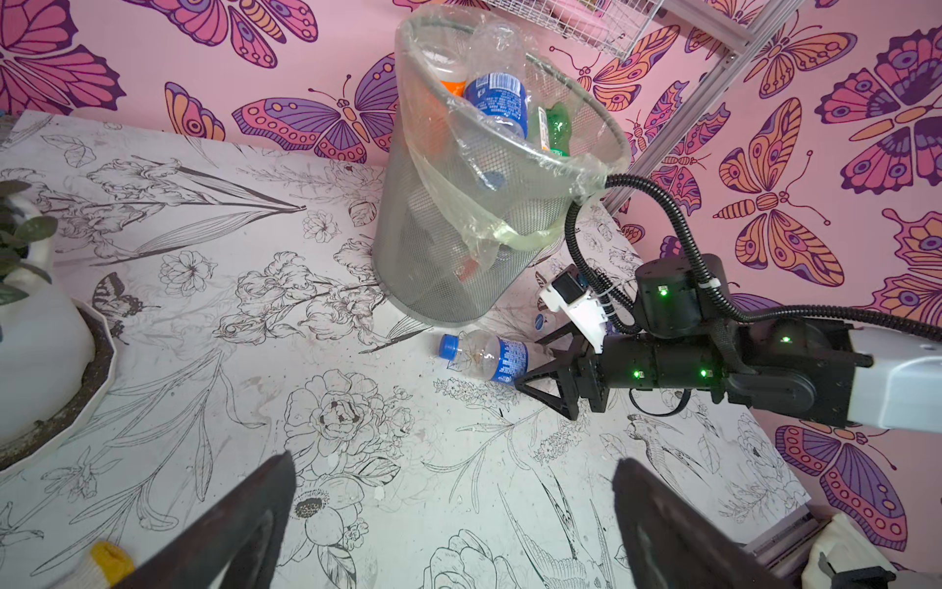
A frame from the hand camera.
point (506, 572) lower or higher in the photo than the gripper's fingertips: Lower
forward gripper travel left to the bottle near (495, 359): 29 cm
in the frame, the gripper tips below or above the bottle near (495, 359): Below
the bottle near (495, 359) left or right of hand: Right
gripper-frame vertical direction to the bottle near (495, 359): Down
